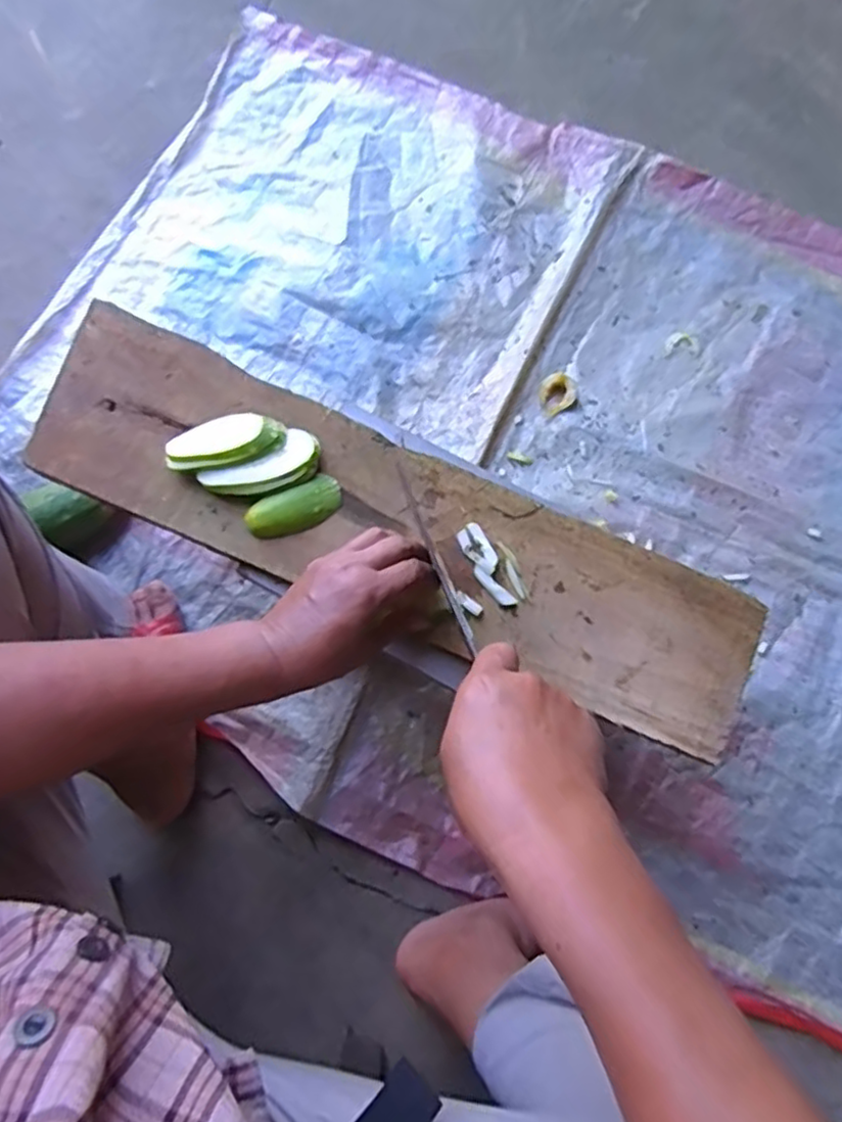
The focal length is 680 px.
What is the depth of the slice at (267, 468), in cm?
55.5
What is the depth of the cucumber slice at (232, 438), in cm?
56.0
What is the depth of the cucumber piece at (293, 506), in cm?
55.1
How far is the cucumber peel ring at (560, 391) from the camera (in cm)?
80.4
